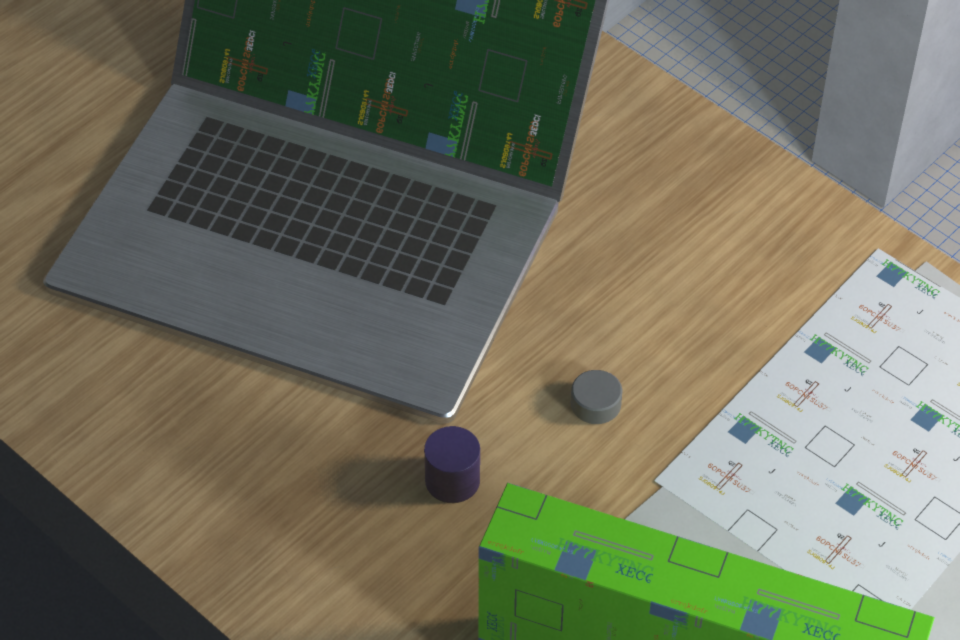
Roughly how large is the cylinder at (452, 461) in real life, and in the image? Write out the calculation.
Real size ≈ 5.7 cm
Opposite edges: (452, 426), (452, 502)
Apparent size = 502 - 426 = 76 px
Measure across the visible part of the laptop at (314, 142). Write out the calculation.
Real size ≈ 35.6 cm
Opposite edges: (165, 93), (552, 221)
Apparent size = sqrt((552 - 165)^2 + (221 - 93)^2) = 408 px
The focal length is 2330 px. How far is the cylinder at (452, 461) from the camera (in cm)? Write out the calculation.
Depth = focal length * real size / apparent size = 2330 * 5.7 / 76 = 174.8 cm
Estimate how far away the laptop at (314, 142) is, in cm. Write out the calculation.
Depth = focal length * real size / apparent size = 2330 * 35.6 / 408 = 203.3 cm
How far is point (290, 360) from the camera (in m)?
1.81
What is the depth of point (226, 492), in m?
1.75
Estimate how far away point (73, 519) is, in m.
1.07
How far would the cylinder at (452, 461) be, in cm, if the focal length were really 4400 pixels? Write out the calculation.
Depth = focal length * real size / apparent size = 4400 * 5.7 / 76 = 330.0 cm
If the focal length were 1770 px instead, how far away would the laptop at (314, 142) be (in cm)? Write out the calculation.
Depth = focal length * real size / apparent size = 1770 * 35.6 / 408 = 154.4 cm
